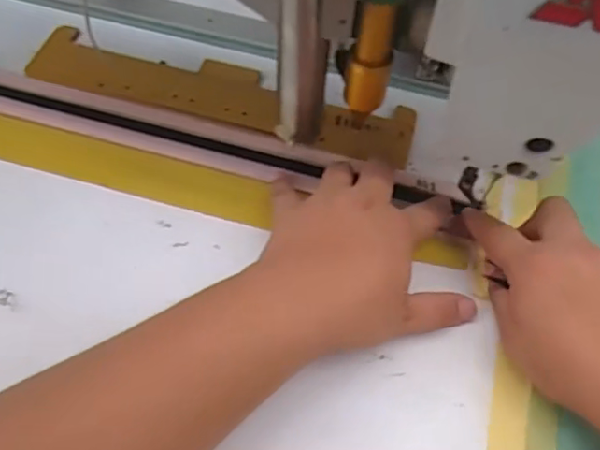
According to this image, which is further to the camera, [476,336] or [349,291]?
[476,336]

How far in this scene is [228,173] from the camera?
17.05 inches

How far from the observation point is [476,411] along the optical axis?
34.4cm

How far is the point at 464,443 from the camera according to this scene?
334 millimetres

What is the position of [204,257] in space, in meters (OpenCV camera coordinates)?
(-0.067, 0.023, 0.399)

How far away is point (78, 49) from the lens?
493mm

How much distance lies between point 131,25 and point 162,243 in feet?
0.748

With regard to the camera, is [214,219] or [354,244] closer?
[354,244]

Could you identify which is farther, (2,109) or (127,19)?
(127,19)

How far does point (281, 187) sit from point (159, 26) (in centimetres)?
21.5

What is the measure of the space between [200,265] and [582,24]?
270 millimetres

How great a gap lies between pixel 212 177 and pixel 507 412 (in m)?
0.258

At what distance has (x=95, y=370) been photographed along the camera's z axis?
0.266 meters

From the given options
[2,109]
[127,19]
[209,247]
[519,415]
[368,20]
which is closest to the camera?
[368,20]

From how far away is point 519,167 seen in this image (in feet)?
1.115

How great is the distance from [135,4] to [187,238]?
25.2 centimetres

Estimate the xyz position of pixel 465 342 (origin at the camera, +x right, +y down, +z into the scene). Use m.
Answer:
(0.107, 0.076, 0.366)

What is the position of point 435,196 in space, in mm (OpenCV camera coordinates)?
(101, -21, 427)

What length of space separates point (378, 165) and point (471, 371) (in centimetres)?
14.6

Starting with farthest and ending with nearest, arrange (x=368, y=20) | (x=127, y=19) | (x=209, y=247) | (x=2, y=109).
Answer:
(x=127, y=19), (x=2, y=109), (x=209, y=247), (x=368, y=20)

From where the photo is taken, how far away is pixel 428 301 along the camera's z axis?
352mm

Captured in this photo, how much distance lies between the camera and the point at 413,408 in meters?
0.339

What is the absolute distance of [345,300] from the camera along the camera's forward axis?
32.0cm
